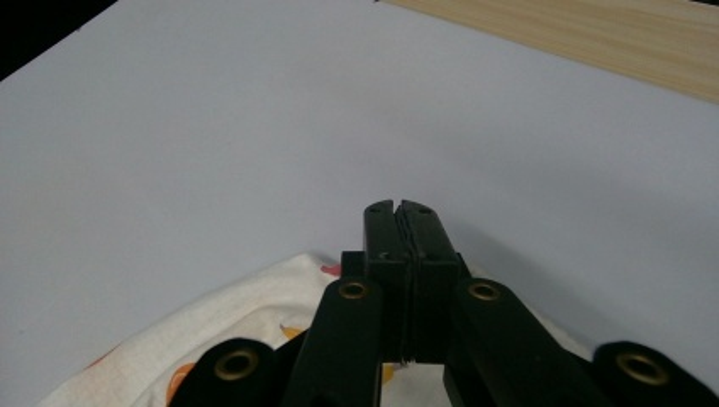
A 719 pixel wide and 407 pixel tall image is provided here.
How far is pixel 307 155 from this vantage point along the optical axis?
0.178m

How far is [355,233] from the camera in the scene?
152mm

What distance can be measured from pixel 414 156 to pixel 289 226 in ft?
0.208

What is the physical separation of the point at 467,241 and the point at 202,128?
0.500 feet

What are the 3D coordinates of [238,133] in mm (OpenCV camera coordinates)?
(-64, -37, 195)

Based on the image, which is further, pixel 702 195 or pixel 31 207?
pixel 31 207

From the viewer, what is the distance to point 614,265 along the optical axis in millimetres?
126

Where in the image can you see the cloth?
(238,331)

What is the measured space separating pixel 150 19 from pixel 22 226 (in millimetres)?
172

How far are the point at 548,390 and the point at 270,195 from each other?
142mm

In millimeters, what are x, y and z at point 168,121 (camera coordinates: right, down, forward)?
(-109, -47, 211)

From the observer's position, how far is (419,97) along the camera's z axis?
183mm

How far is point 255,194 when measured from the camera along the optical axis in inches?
6.79

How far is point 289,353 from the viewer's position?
0.063 m

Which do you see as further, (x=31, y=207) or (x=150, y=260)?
(x=31, y=207)

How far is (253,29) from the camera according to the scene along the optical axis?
24.1cm

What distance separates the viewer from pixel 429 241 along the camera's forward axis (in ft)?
0.273
